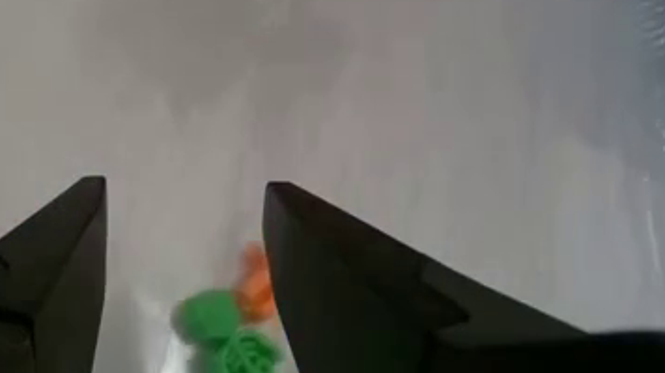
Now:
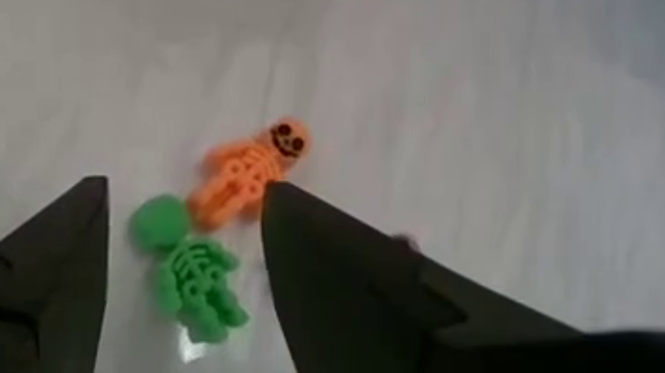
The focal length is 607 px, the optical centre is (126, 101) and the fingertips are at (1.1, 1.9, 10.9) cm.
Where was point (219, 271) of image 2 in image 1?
[267, 364]
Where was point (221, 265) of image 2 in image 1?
[268, 358]
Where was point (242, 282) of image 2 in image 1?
[288, 372]
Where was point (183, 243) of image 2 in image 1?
[235, 336]
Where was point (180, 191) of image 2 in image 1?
[224, 280]
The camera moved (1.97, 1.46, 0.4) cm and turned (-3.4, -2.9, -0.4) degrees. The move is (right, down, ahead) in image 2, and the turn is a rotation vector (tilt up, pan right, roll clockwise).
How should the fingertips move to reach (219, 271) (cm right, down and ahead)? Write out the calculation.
Same point in image 1: (267, 364)
Lens distortion: small
With the camera's turn undone = (267, 364) rotated by (3.4, 2.9, 0.4) degrees = (294, 326)
Shift in x = 294 - 219 = 75 px
Pixels from centre = 294 - 126 = 168 px
Depth = (focal length * move right - pixels from centre * move ahead) / shift = (607 * 1.97 - 168 * 0.4) / 75 = (1195.79 - 67.2) / 75 = 1128.59 / 75 = 15.0 cm
Right of the camera = (x - centre x) * depth / focal length = (219 - 126) * 15.0 / 607 = 2.3 cm
Down from the camera = (y - centre y) * depth / focal length = (271 - 101) * 15.0 / 607 = 4.2 cm
From the fingertips = (right, down, depth) - fingertips = (2.3, 4.2, 15.0) - (1.1, 1.9, 10.9) = (1.2, 2.3, 4.1) cm
Between the fingers? no
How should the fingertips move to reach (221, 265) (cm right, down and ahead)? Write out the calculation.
Same point in image 1: (268, 358)
Lens distortion: small
With the camera's turn undone = (268, 358) rotated by (3.4, 2.9, 0.4) degrees = (295, 321)
Shift in x = 295 - 221 = 74 px
Pixels from centre = 295 - 126 = 169 px
Depth = (focal length * move right - pixels from centre * move ahead) / shift = (607 * 1.97 - 169 * 0.4) / 74 = (1195.79 - 67.6) / 74 = 1128.19 / 74 = 15.2 cm
Right of the camera = (x - centre x) * depth / focal length = (221 - 126) * 15.2 / 607 = 2.4 cm
Down from the camera = (y - centre y) * depth / focal length = (265 - 101) * 15.2 / 607 = 4.1 cm
From the fingertips = (right, down, depth) - fingertips = (2.4, 4.1, 15.2) - (1.1, 1.9, 10.9) = (1.3, 2.2, 4.3) cm
Between the fingers? no
